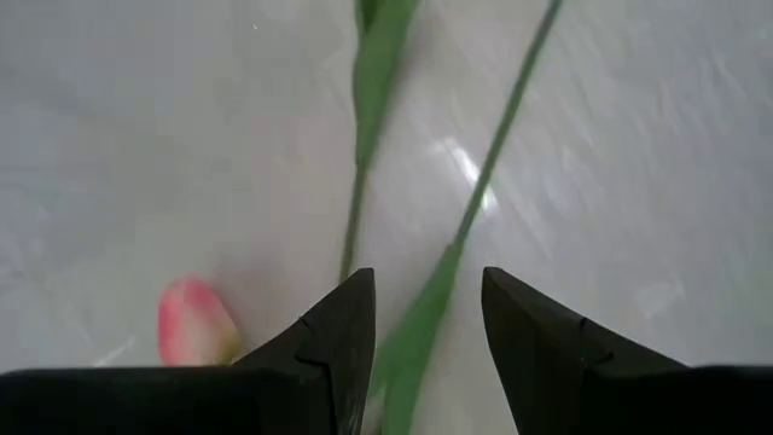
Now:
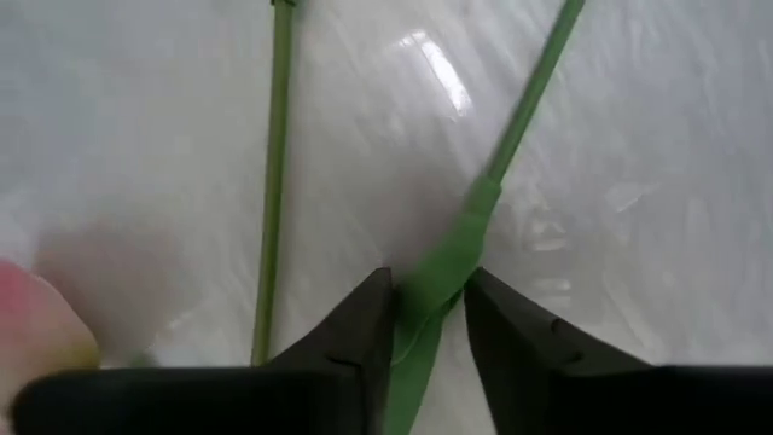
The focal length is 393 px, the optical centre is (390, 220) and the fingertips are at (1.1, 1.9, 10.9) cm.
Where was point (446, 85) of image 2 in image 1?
[468, 180]
